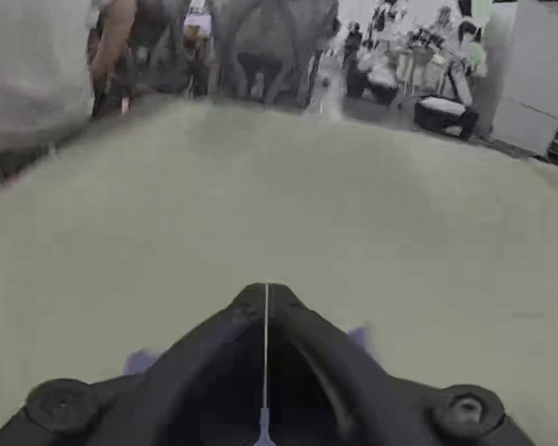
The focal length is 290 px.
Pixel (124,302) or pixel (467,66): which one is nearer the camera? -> pixel (124,302)
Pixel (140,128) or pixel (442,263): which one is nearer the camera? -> pixel (442,263)
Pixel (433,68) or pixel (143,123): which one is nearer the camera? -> pixel (143,123)
